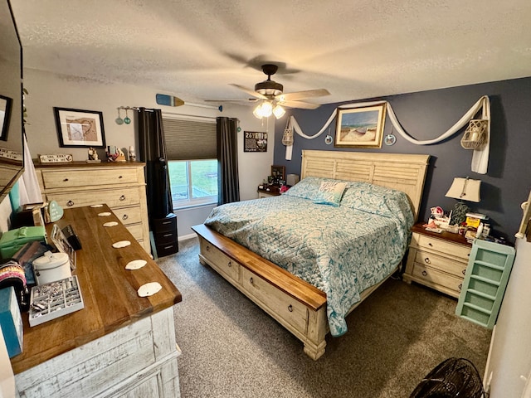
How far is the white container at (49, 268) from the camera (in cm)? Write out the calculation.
Endpoints: (33, 270), (70, 261)
Real span ~ 14.3 cm
Apparent span = sqrt((70 - 33)**2 + (270 - 261)**2) = 38 px
Focal length ~ 230 px
Distance from the camera = focal length * real span / apparent span = 230 * 14.3 / 38 = 86.6 cm
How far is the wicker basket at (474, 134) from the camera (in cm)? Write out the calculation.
Endpoints: (474, 119), (474, 149)
Real span ~ 32.1 cm
Apparent span = 149 - 119 = 30 px
Distance from the camera = focal length * real span / apparent span = 230 * 32.1 / 30 = 246.1 cm
